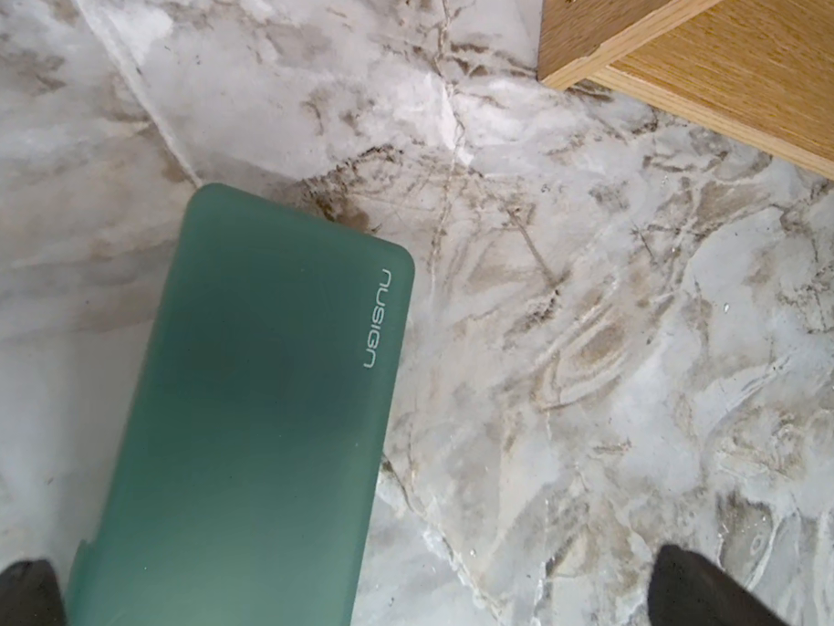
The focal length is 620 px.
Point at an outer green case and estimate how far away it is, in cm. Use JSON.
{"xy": [217, 572], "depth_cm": 14.4}
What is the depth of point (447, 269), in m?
0.215
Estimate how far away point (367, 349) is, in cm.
16.9
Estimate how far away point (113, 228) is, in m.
0.176
